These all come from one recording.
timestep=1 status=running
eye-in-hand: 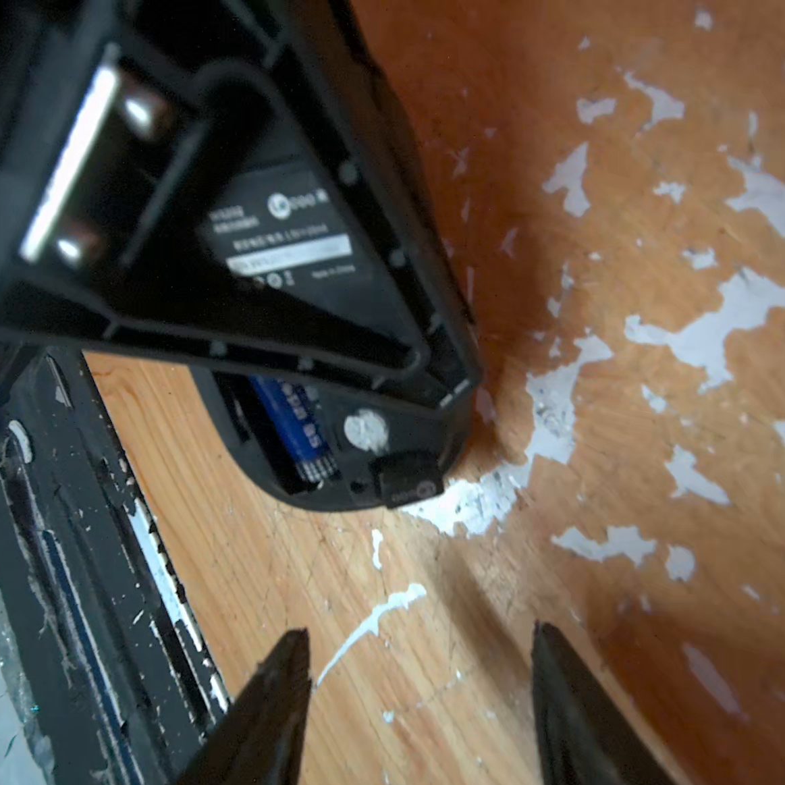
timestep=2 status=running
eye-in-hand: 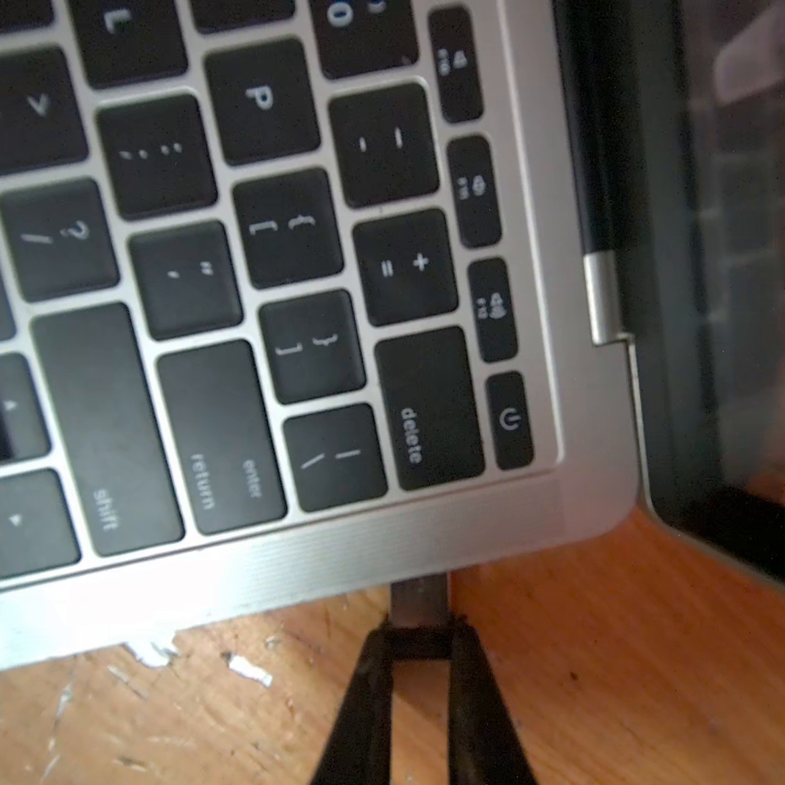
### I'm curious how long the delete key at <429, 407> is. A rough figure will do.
About 26 mm

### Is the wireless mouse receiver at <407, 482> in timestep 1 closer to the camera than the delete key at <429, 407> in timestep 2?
No

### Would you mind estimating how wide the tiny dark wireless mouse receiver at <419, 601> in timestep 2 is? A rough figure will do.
About 12 mm

